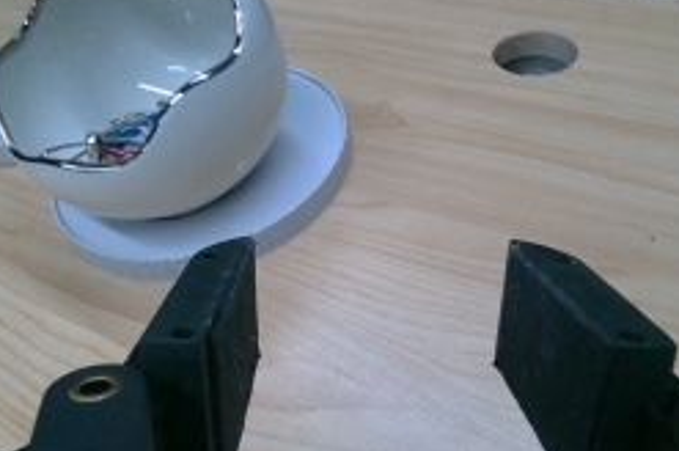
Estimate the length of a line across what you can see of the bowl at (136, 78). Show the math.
Real size ≈ 12.9 cm
Opposite edges: (8, 150), (271, 19)
Apparent size = √((271 - 8)² + (150 - 19)²) = 294 px
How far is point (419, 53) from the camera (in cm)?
38.3
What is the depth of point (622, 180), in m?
0.28
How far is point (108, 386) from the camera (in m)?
0.07
